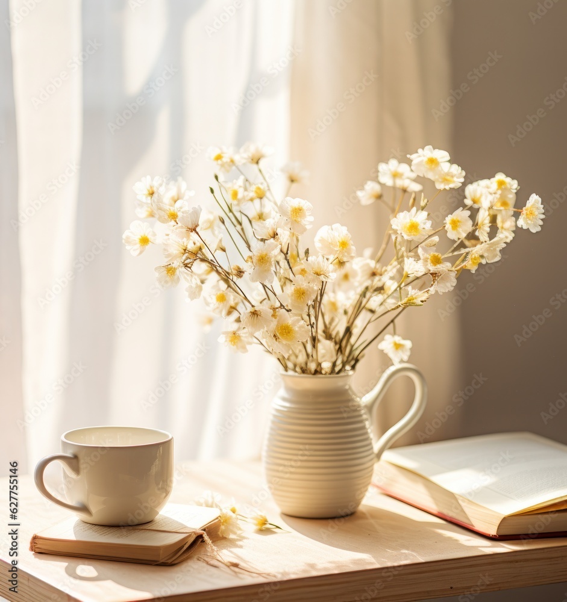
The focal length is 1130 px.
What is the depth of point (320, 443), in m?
0.997
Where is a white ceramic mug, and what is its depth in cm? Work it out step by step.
Pixel: (112, 473)
Edge pixels: (34, 475), (173, 472)
Size in the image = √((173 − 34)² + (475 − 472)²) = 139 px
Physical size ≈ 11.2 cm
Depth = focal length × physical size / size in the image = 1130 × 11.2 / 139 = 91.1 cm
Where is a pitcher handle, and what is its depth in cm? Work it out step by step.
Pixel: (411, 414)
Edge pixels: (378, 459), (410, 363)
Size in the image = √((410 − 378)² + (459 − 363)²) = 101 px
Physical size ≈ 9.5 cm
Depth = focal length × physical size / size in the image = 1130 × 9.5 / 101 = 106.3 cm
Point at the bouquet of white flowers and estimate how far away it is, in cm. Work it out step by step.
Pixel: (322, 272)
Edge pixels: (132, 254), (538, 230)
Size in the image = √((538 − 132)² + (254 − 230)²) = 407 px
Physical size ≈ 35.5 cm
Depth = focal length × physical size / size in the image = 1130 × 35.5 / 407 = 98.6 cm
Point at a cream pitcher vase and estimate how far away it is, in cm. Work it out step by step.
Pixel: (328, 440)
Edge pixels: (276, 503), (403, 363)
Size in the image = √((403 − 276)² + (503 − 363)²) = 189 px
Physical size ≈ 16.9 cm
Depth = focal length × physical size / size in the image = 1130 × 16.9 / 189 = 101.0 cm
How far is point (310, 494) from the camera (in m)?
1.001
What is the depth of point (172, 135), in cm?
121.0
